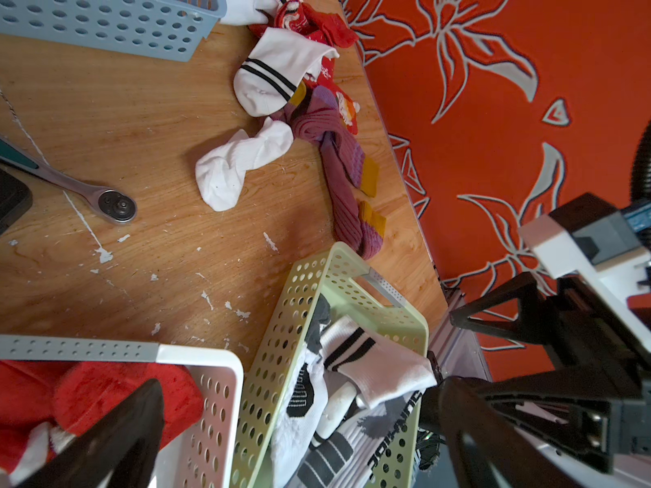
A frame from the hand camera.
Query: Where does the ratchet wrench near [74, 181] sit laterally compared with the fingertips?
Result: Left by 189 millimeters
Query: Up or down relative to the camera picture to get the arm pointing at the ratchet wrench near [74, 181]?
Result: Up
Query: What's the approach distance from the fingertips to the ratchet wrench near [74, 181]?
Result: 161 millimeters
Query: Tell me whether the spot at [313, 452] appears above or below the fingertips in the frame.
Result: Below
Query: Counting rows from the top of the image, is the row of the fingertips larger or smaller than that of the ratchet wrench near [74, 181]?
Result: Larger
